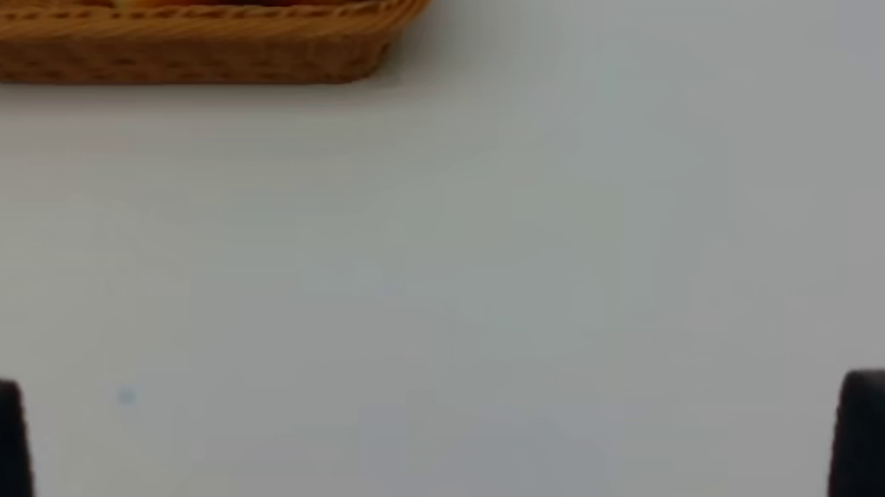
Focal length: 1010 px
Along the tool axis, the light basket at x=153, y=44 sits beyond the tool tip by 399 millimetres.
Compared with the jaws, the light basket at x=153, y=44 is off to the left.
